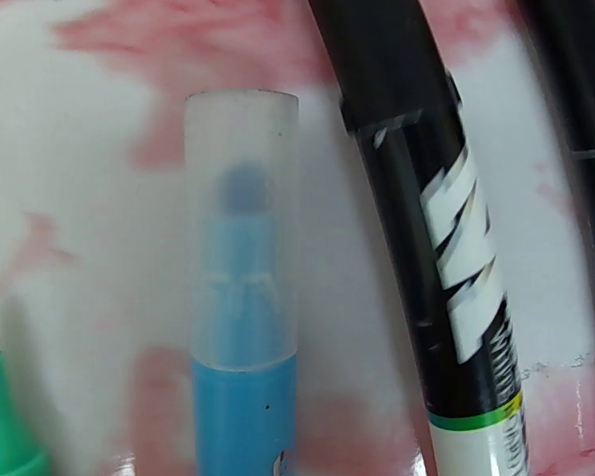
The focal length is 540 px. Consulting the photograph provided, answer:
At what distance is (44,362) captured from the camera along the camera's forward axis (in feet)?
0.277

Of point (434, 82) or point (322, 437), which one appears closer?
point (434, 82)

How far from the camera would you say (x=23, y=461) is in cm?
7.8

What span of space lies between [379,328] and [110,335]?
4.4cm

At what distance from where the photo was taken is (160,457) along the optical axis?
0.087 meters

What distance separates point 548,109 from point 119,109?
70mm

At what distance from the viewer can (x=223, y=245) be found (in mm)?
67

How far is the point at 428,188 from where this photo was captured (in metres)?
0.068

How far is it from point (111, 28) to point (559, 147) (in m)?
0.075

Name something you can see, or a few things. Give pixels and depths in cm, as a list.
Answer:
- slimmer black cap [564, 51]: 7.0 cm
- blue pen [246, 426]: 6.8 cm
- green pen [0, 443]: 7.6 cm
- long black cap [372, 19]: 6.6 cm

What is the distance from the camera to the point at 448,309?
7.0 cm

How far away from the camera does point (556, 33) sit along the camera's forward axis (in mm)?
70

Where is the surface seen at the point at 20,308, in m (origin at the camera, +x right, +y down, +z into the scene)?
(-0.047, 0.011, 0.083)

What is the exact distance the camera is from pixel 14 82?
7.8cm

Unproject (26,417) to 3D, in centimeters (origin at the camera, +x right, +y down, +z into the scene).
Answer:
(-4.9, 3.2, 8.6)

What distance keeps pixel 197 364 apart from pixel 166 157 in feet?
0.105
